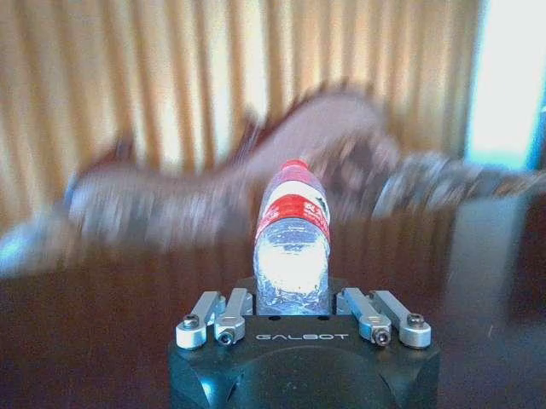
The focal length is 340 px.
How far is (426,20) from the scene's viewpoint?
7.863 ft

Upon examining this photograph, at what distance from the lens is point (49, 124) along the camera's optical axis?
186.3 cm

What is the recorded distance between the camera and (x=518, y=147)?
190.4cm

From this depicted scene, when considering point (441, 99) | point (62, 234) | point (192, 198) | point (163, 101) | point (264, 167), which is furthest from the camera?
point (441, 99)

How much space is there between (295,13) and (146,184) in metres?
1.469

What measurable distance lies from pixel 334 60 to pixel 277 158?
1.048 m

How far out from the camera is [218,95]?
6.821 ft

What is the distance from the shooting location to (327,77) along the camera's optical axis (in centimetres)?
229.4

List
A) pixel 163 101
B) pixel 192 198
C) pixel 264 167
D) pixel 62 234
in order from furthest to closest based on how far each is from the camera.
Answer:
pixel 163 101 > pixel 264 167 > pixel 192 198 > pixel 62 234

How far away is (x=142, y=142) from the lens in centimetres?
201.6

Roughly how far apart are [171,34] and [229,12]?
0.372 meters

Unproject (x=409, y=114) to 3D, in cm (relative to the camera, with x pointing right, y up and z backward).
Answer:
(104.1, 72.0, -256.1)

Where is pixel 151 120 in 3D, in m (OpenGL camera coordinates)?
(-0.736, 0.529, -2.011)

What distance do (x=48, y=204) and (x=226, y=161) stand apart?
1148 millimetres

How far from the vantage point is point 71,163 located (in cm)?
195.0

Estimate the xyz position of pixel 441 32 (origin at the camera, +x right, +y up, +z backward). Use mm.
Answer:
(1236, 1298, -2457)

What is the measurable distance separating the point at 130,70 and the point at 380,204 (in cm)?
155.4

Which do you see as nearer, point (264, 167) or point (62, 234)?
point (62, 234)

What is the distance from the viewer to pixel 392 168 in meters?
1.587

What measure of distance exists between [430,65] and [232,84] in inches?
60.00

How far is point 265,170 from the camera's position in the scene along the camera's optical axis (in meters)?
1.665

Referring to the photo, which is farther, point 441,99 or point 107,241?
point 441,99

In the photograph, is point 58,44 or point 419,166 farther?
point 58,44
